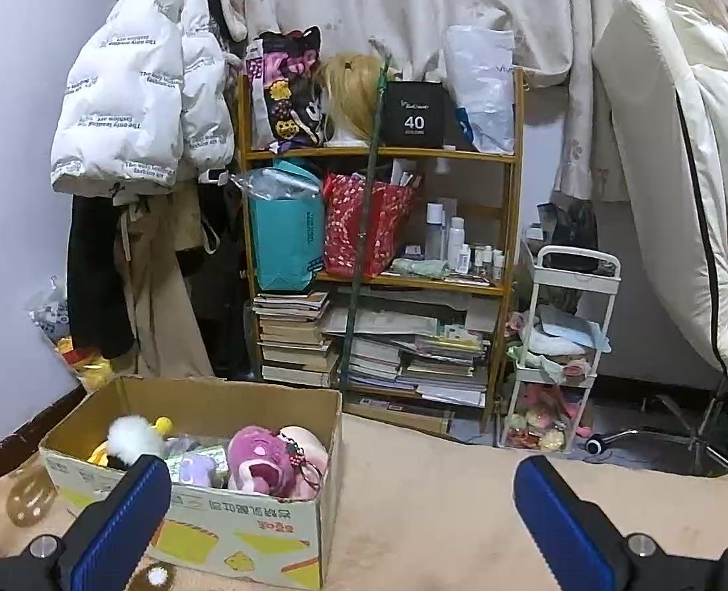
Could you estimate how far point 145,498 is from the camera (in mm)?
80

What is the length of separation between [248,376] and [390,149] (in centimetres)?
83.3

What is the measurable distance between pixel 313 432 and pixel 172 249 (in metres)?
0.851

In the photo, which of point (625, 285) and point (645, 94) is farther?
point (625, 285)

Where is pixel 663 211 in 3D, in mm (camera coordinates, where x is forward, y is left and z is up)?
(658, -611, 189)

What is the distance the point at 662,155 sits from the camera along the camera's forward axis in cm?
59.3

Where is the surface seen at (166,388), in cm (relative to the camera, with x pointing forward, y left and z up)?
(37.2, 20.1, -9.1)

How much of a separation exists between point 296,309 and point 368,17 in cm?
88.8

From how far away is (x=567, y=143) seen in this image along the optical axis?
38.44 inches

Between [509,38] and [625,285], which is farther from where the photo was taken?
[625,285]

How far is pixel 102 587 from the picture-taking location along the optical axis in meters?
0.053

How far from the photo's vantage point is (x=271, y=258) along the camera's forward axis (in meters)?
1.023

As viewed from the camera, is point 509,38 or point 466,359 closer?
point 509,38

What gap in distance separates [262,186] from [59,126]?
0.512 m

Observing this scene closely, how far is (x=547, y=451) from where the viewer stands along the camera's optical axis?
3.037 ft

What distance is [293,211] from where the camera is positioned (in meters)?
0.958

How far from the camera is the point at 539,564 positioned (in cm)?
28.3

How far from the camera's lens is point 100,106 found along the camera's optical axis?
0.637 m

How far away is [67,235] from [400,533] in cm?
126.2

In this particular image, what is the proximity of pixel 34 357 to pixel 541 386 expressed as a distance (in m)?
1.576

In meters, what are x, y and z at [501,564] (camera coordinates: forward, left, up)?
(0.287, -0.126, -0.232)

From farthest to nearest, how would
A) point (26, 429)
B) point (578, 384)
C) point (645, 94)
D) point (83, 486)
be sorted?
point (26, 429), point (578, 384), point (645, 94), point (83, 486)

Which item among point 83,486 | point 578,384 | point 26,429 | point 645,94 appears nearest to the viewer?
point 83,486
